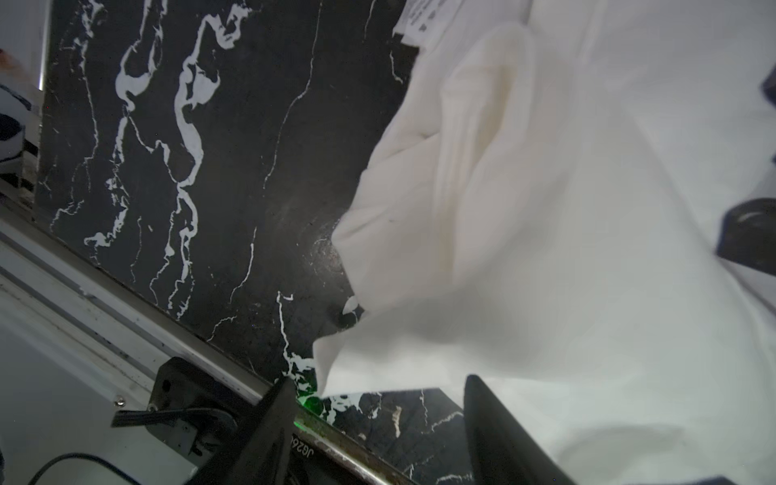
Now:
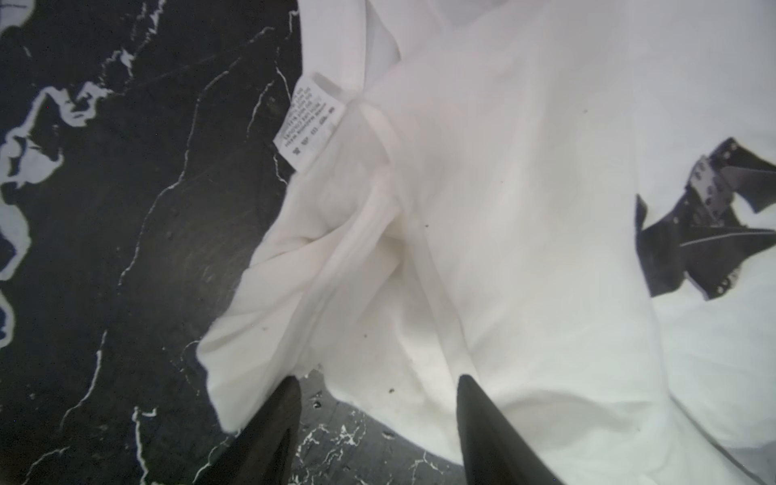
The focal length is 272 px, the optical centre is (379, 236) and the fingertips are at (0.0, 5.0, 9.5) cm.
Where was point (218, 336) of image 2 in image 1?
[347, 228]
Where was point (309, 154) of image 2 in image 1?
[437, 27]
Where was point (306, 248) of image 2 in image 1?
[422, 144]
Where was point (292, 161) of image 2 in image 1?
[417, 40]
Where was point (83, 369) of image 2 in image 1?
[242, 257]
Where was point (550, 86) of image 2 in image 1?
out of view
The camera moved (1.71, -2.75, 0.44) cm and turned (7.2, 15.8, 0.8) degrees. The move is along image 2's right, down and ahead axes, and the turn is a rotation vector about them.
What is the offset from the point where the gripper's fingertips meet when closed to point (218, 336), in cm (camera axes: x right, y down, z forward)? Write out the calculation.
In image 1: (347, 228)
Lens distortion: small, but non-square pixels can throw off triangulation
Depth by eye: about 12.4 cm
Right of the camera: about -7.4 cm
Down from the camera: about 4.3 cm
From the fingertips = (right, down, depth) - fingertips = (-7.4, 4.3, 12.4) - (0.0, 5.0, 9.5) = (-7.4, -0.7, 2.9) cm
Between the fingers? no
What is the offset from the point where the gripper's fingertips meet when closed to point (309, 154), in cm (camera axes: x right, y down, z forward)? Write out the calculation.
In image 1: (437, 27)
Lens distortion: small, but non-square pixels can throw off triangulation
Depth by eye: about 11.3 cm
Right of the camera: about -2.9 cm
Down from the camera: about -3.2 cm
From the fingertips = (right, down, depth) - fingertips = (-2.9, -3.2, 11.3) - (0.0, 5.0, 9.5) = (-2.9, -8.2, 1.8) cm
Between the fingers? no
